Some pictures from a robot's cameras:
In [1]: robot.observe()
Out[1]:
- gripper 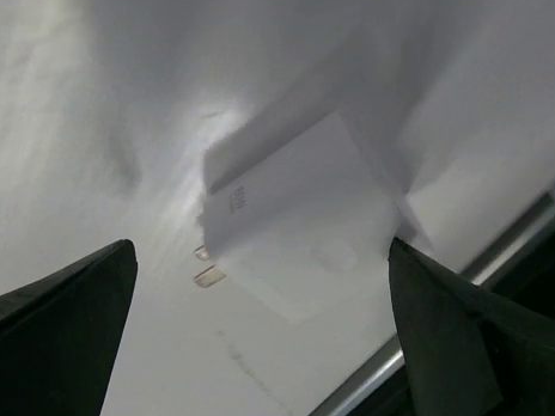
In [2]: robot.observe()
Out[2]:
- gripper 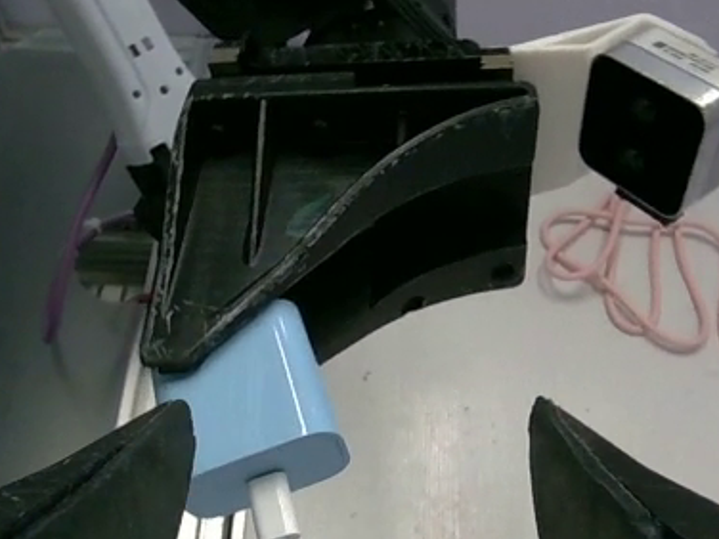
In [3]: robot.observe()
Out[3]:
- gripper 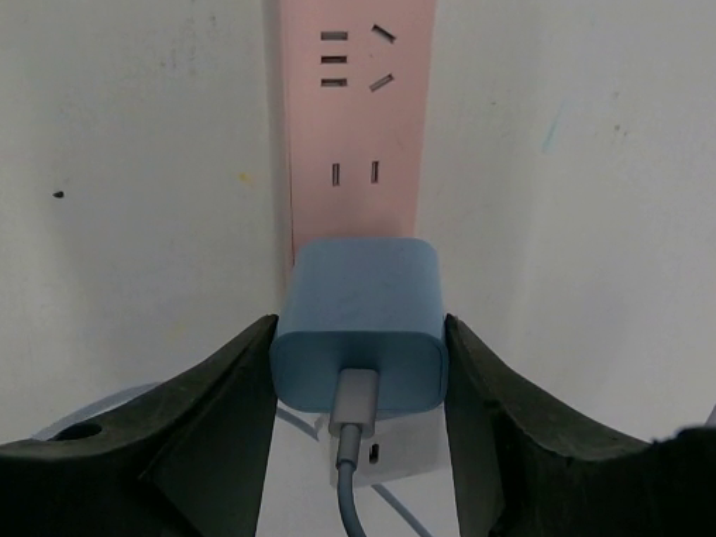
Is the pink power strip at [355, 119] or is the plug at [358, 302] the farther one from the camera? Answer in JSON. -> {"answer": "pink power strip"}
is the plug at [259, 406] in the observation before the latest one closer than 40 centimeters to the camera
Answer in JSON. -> {"answer": true}
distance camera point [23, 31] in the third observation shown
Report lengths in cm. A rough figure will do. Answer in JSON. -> {"answer_cm": 15}
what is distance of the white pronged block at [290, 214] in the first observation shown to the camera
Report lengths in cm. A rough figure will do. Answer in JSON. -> {"answer_cm": 14}
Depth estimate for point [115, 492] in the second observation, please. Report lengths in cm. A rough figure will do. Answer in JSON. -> {"answer_cm": 11}
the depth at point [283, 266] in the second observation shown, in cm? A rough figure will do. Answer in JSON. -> {"answer_cm": 20}
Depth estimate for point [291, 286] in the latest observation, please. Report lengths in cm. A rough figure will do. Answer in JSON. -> {"answer_cm": 14}
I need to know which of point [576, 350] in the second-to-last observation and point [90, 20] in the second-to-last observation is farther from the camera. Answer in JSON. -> {"answer": "point [576, 350] in the second-to-last observation"}
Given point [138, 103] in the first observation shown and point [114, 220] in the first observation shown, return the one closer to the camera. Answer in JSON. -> {"answer": "point [138, 103] in the first observation shown"}
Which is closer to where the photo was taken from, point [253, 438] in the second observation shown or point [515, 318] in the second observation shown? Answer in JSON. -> {"answer": "point [253, 438] in the second observation shown"}
